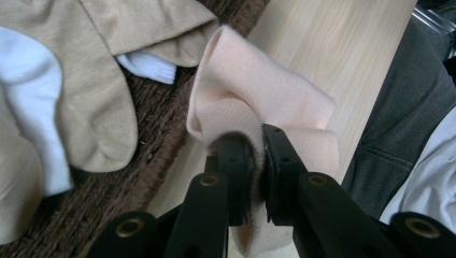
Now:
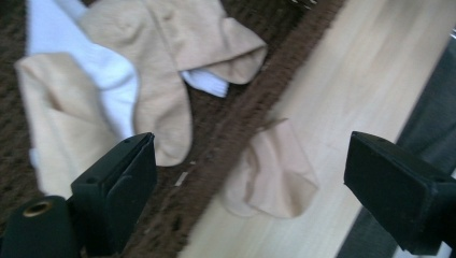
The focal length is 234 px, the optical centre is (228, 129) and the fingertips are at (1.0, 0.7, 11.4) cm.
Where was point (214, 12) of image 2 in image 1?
out of view
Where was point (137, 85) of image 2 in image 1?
[59, 76]
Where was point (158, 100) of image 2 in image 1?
[91, 93]
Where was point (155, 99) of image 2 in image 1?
[86, 92]
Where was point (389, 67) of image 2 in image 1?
[357, 38]
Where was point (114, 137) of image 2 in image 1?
[29, 143]
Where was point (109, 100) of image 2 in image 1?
[21, 97]
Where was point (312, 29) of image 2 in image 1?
out of view
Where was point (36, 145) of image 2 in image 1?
out of view
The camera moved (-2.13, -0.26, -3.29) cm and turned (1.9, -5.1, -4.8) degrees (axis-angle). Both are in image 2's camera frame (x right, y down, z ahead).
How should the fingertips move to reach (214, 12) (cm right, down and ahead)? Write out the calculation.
Same point in image 1: out of view, so can't triangulate
Depth by eye ≈ 21.5 cm
Right of the camera = (x - centre x) * depth / focal length = (214 - 228) * 21.5 / 234 = -1.3 cm
Down from the camera = (y - centre y) * depth / focal length = (12 - 129) * 21.5 / 234 = -10.8 cm
Offset = (right, down, depth) - fingertips = (-1.3, -10.8, 21.5) - (1.0, 0.7, 11.4) = (-2.3, -11.5, 10.1) cm
Would closing now pinch that exact spot? no
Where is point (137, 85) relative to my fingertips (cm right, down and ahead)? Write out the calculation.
Same point in image 1: (59, 76)
Lens distortion: small
Without the rotation = (59, 76) rotated by (-1.9, 5.1, 4.8) degrees = (94, 75)
Parallax in x = 94 - 137 = -43 px
Pixels from centre = 94 - 228 = -134 px
Depth = (focal length * move right - pixels from centre * move ahead) / parallax = (234 * (-2.13) - (-134) * (-3.29)) / (-43) = (-498.42 - 440.86) / (-43) = -939.28 / (-43) = 21.8 cm
Right of the camera = (x - centre x) * depth / focal length = (137 - 228) * 21.8 / 234 = -8.5 cm
Down from the camera = (y - centre y) * depth / focal length = (85 - 129) * 21.8 / 234 = -4.1 cm
Offset = (right, down, depth) - fingertips = (-8.5, -4.1, 21.8) - (1.0, 0.7, 11.4) = (-9.5, -4.8, 10.4) cm
Would closing now pinch that exact spot? no
